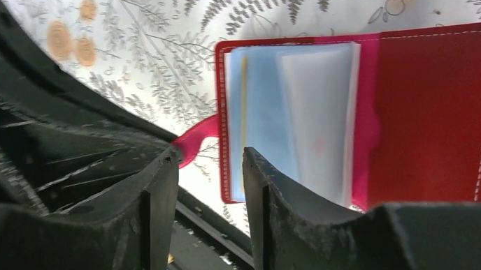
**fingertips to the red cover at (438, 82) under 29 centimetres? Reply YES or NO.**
YES

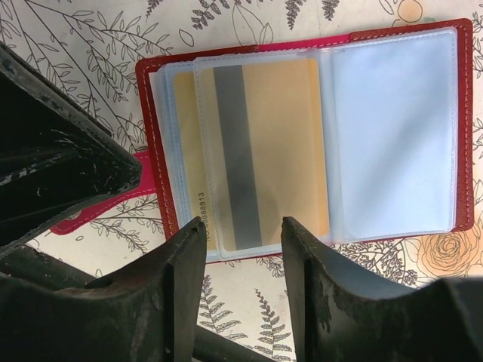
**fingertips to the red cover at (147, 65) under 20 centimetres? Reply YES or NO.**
YES

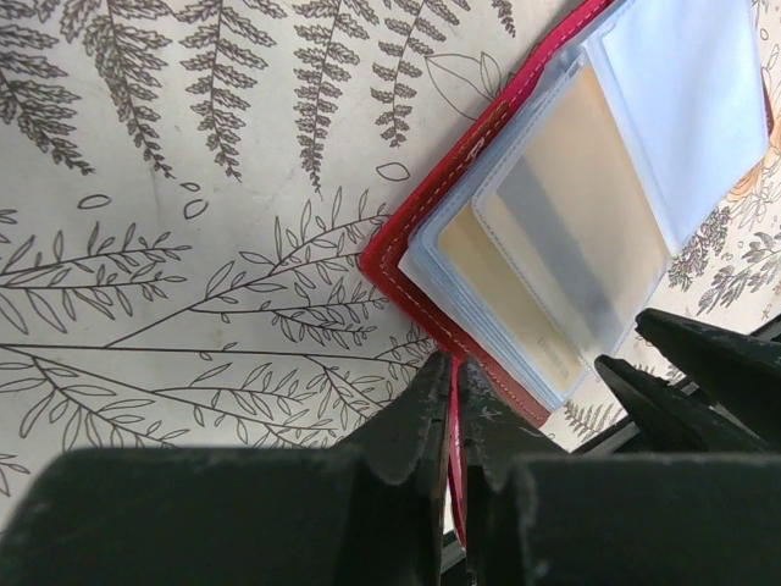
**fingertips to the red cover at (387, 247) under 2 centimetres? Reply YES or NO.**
NO

